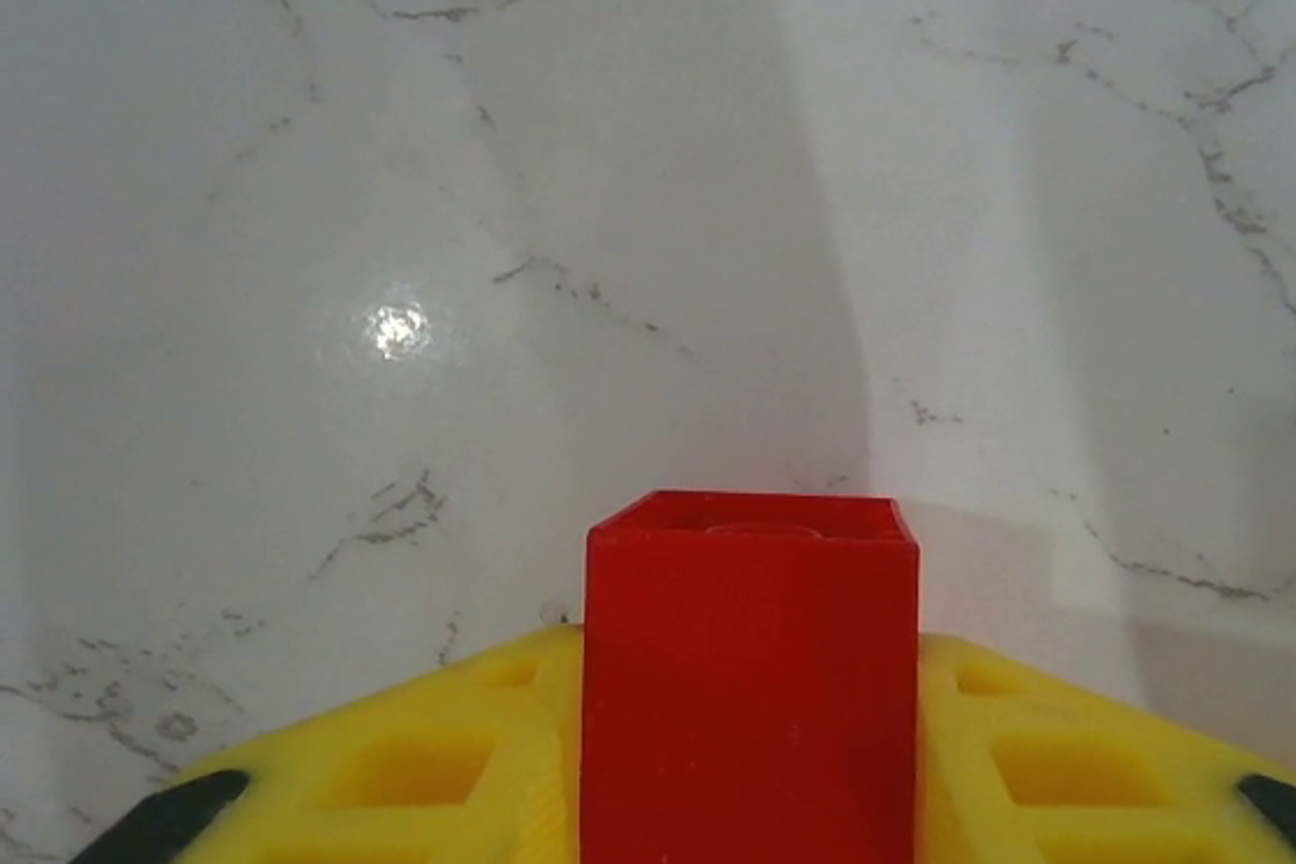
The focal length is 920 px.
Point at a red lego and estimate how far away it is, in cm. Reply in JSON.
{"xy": [750, 668], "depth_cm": 8.4}
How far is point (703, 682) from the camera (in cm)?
8.4
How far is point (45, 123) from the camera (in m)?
0.137
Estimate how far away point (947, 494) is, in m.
0.118
